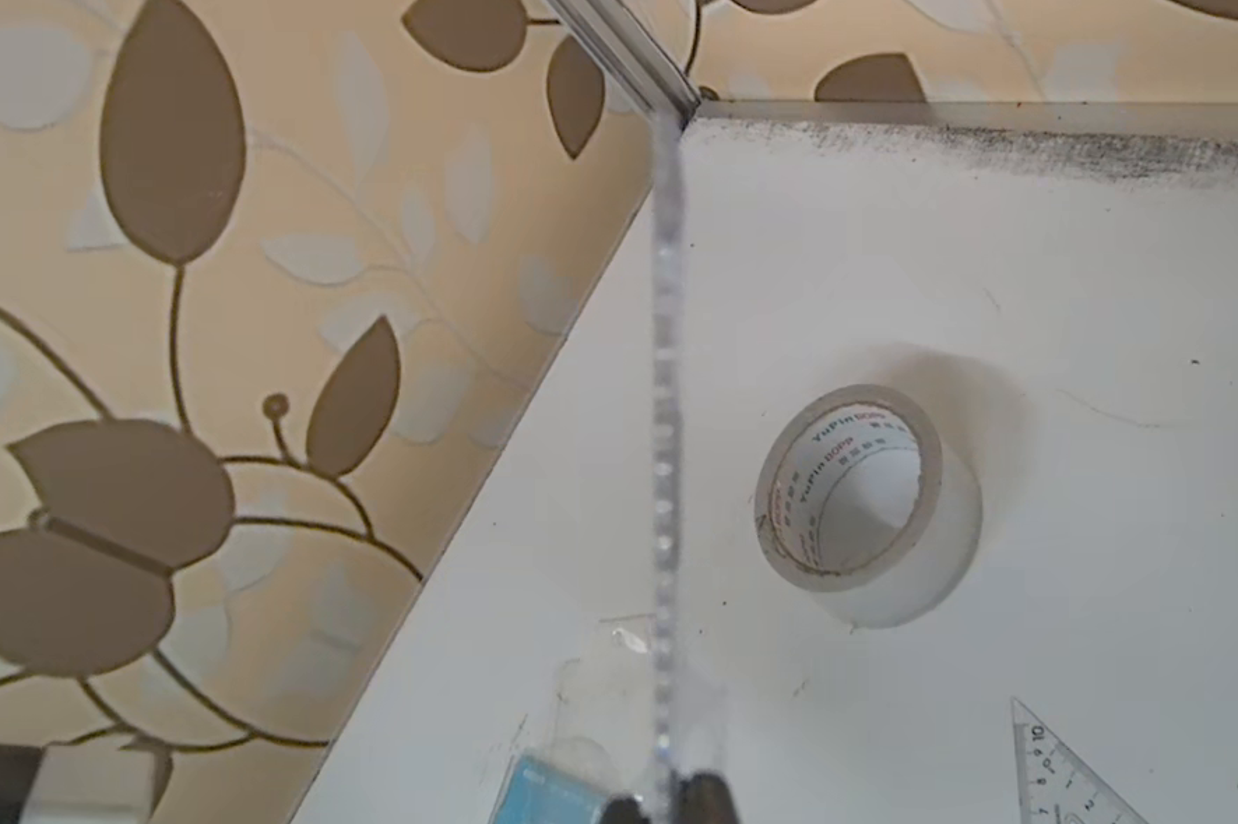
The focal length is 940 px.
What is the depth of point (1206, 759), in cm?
33.5
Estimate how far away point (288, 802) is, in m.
0.691
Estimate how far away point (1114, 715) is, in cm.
35.9
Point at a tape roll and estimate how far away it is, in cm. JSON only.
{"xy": [861, 492], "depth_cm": 47.6}
